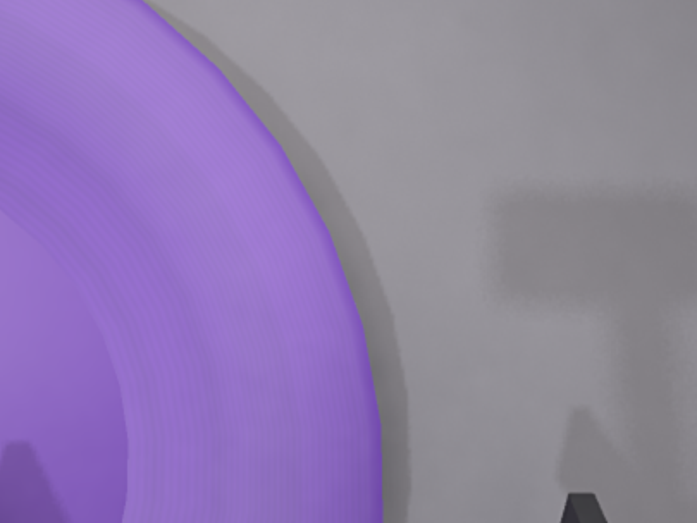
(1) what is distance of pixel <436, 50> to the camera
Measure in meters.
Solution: Around 0.192 meters.
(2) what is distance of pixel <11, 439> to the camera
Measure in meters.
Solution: Around 0.149 meters.
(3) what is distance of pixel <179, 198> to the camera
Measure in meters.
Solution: Around 0.153 meters.
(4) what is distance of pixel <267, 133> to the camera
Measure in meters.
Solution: Around 0.151 meters.
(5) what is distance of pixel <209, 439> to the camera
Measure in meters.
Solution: Around 0.156 meters.
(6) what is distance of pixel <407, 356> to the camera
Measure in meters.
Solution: Around 0.182 meters.
